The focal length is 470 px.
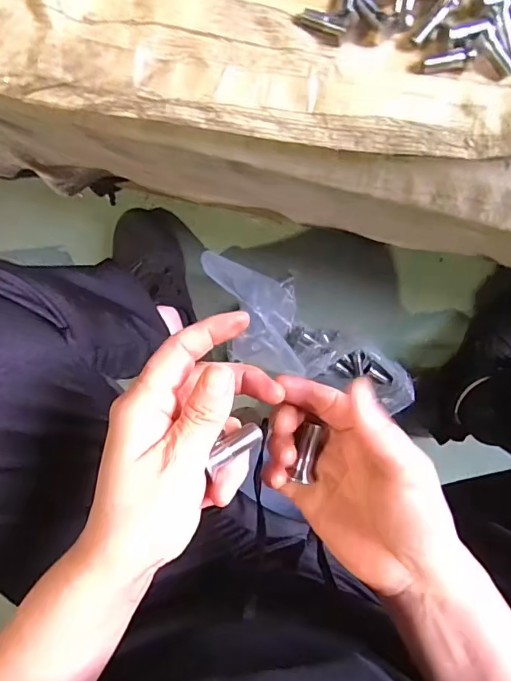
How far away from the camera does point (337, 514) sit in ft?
0.88

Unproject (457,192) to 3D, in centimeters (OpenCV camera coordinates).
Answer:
(15.9, -11.6, 37.0)

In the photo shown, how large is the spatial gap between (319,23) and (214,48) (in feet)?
0.26

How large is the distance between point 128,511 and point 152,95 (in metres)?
0.29

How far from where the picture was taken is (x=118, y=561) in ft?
0.69

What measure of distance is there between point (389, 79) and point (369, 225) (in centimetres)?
24.1

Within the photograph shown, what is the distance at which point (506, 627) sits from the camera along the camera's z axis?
0.25 metres

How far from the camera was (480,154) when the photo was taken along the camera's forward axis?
33.4 cm

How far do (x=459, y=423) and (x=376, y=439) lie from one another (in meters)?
0.38

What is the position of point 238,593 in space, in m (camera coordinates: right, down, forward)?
(-0.012, 0.178, 0.331)

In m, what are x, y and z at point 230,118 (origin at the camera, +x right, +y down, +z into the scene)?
(-0.018, -0.162, 0.344)

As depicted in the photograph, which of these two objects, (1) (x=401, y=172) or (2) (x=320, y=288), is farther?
(2) (x=320, y=288)

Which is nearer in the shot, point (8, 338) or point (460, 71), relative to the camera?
point (8, 338)

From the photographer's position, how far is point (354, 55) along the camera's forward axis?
34.8cm

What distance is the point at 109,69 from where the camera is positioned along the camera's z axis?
34.1 centimetres

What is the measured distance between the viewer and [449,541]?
0.824 ft

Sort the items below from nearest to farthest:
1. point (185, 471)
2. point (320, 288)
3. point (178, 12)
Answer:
point (185, 471), point (178, 12), point (320, 288)

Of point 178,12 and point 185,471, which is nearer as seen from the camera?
point 185,471

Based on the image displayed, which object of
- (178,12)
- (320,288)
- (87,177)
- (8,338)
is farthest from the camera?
(320,288)

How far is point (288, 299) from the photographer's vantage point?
0.64 meters

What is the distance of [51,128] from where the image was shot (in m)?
0.41

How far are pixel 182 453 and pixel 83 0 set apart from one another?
33.2cm

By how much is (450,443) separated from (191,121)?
1.473 ft
